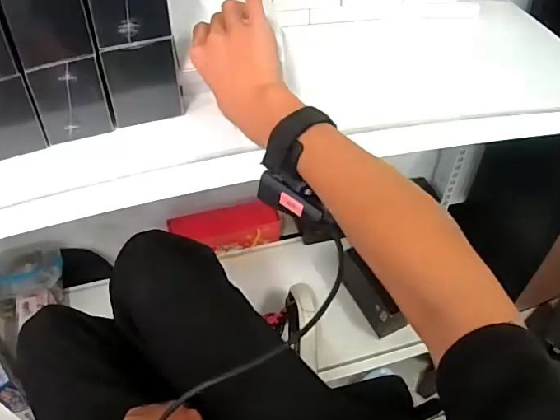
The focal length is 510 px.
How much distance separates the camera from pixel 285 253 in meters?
1.204

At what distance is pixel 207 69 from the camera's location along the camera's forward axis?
18.09 inches

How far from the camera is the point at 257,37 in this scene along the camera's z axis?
0.444 meters

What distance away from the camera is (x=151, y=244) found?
591mm

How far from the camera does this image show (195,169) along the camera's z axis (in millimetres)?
513

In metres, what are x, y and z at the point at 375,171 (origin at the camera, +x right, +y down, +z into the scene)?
(0.068, -0.028, 0.356)

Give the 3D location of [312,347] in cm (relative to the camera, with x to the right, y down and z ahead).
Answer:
(6.7, 26.4, 96.0)

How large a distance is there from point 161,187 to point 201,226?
0.710m

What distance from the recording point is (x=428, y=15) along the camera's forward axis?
0.763 m

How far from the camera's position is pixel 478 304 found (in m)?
0.272

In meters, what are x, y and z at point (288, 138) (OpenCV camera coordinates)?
(0.008, -0.056, 0.396)

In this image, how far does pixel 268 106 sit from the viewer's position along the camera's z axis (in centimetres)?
42.7

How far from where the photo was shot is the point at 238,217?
48.07 inches
